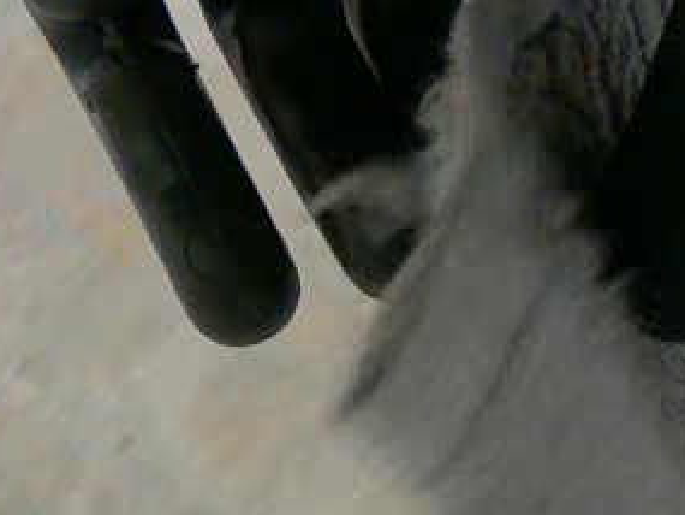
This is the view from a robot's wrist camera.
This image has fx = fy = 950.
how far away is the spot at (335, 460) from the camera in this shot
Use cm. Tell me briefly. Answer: Approximately 67.6 centimetres.
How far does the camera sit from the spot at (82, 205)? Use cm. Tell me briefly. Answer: The camera is 74.2 centimetres from the spot at (82, 205).
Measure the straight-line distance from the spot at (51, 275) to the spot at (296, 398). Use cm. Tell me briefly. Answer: Roughly 20.2 centimetres in a straight line.
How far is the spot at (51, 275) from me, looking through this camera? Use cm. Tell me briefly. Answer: 73.4 centimetres, roughly.
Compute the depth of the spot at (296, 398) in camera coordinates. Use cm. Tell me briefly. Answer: Roughly 68.9 centimetres from the viewpoint.
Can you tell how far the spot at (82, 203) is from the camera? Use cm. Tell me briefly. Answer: It's 74.2 centimetres away.
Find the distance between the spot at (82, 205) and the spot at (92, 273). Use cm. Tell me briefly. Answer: approx 5.2 centimetres
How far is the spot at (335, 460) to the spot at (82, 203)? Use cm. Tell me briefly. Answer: Close to 26.7 centimetres.
